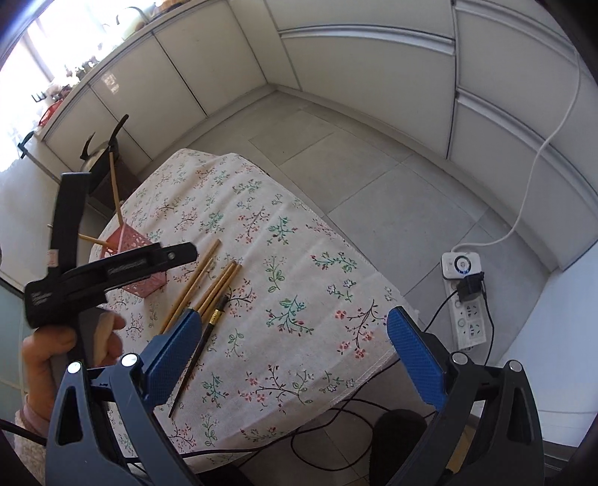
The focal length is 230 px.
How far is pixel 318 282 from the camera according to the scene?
0.829 feet

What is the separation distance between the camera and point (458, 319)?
0.37 meters

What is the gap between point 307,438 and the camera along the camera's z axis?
14.47 inches

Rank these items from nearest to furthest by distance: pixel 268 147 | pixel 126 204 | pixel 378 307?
pixel 378 307 → pixel 126 204 → pixel 268 147

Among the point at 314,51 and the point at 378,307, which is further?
the point at 314,51

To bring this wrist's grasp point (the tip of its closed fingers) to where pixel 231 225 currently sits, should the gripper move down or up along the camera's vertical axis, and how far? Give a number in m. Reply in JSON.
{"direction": "up", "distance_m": 0.069}

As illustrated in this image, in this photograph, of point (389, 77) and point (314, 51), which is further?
point (314, 51)

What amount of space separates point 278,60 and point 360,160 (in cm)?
68.0

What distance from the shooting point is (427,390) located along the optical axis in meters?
0.06

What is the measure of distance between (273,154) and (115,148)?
0.76 meters

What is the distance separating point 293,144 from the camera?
2.762ft

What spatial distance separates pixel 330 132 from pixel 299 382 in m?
0.85

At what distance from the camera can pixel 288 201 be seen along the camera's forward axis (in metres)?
0.33

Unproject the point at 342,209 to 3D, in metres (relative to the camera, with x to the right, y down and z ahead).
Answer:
(0.132, -0.105, 0.623)

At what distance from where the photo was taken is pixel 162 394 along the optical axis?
0.06 metres

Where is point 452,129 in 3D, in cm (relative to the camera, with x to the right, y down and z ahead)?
(37.4, -27.8, 40.0)

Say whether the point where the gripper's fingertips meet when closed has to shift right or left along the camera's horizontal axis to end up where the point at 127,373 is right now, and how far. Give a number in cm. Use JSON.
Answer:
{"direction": "left", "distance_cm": 5.9}

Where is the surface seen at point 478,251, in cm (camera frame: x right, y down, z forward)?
(44.9, 1.0, 43.2)

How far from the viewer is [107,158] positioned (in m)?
0.71

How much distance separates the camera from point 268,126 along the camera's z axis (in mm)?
987

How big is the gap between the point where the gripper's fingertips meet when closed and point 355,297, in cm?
12.1

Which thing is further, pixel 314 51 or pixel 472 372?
pixel 314 51

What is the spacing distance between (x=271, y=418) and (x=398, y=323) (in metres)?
0.19

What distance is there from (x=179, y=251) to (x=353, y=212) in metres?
0.51

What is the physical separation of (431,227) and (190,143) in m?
1.31

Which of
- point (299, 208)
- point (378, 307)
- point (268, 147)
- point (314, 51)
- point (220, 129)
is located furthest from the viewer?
point (220, 129)

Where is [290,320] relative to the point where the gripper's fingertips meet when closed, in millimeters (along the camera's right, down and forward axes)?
(-7, 44, 113)
